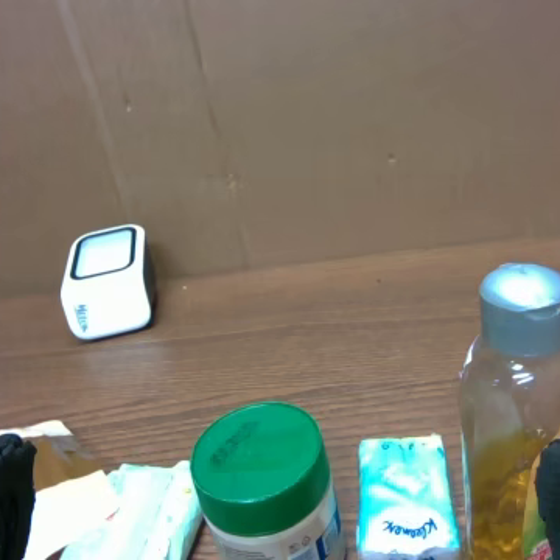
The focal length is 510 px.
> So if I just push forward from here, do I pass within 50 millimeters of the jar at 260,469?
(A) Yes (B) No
B
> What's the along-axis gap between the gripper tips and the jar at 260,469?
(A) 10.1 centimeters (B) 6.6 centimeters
A
